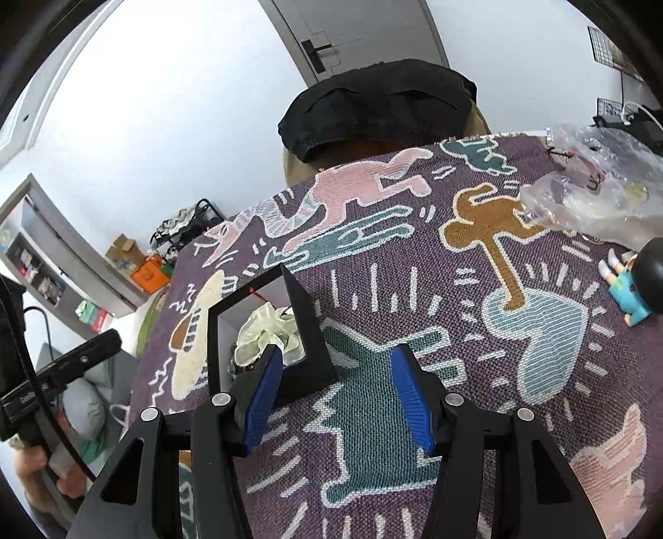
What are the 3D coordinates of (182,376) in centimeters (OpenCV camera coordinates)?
(-21.6, 12.9, 29.8)

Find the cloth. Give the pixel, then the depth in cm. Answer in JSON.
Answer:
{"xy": [456, 332], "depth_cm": 20.2}

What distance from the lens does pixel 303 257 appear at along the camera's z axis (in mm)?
341

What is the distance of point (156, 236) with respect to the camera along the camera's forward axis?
1.624 metres

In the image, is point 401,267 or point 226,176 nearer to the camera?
point 401,267

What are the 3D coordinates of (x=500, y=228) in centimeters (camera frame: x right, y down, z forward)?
(18.7, -6.5, 24.2)

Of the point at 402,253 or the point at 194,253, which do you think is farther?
the point at 194,253

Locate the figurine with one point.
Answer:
(634,286)

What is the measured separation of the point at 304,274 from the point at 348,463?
223mm

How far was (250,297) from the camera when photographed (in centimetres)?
26.8

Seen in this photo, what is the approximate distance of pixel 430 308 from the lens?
226mm

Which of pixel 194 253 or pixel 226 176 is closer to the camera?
pixel 194 253

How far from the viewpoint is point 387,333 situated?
0.751 feet

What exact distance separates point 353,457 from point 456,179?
1.183 ft

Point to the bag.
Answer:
[597, 199]

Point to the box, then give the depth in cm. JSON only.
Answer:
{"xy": [309, 348], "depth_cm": 19.2}

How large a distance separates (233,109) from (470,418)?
68.90 inches

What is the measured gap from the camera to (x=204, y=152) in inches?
55.18

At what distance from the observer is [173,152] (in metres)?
1.346

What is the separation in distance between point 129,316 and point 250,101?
2606 millimetres

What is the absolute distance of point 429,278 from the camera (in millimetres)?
245
